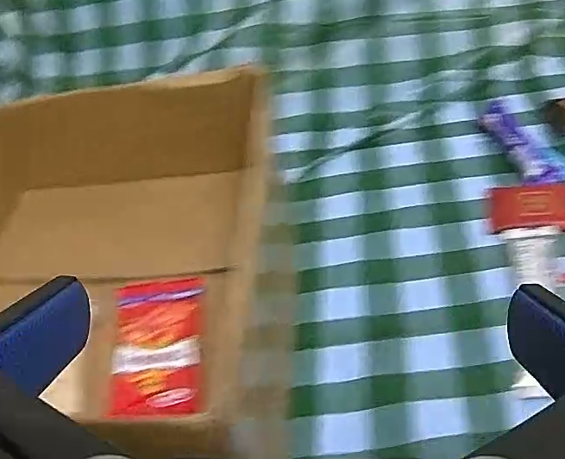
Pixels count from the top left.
[request] closer to camera: the purple bar at <513, 139> or the box at <259, 178>?
[reply] The box, by the look of it.
[request] farther from camera: the spot at <467, 436> than the red-and-white stick at <530, 238>? Write 1 for yes and 0 for no.
[reply] 0
[request] camera to the spot at <553, 436> distance pls
(Unit: mm)
[reply] It's 66 millimeters away.
[request] Find the distance between the spot at <472, 206> and the camera. (Unit: mm)
[reply] Around 543 millimeters.
[request] Estimate depth: the spot at <265, 381>. (Unit: mm)
[reply] 369 millimeters, roughly.
[request] Is the spot at <529, 26> less than 1300 millimeters from the camera? Write 1 for yes and 0 for no.
[reply] 1
[request] In this picture, how far from the camera is the spot at <131, 227>? (Unit: mm)
[reply] Roughly 565 millimeters.
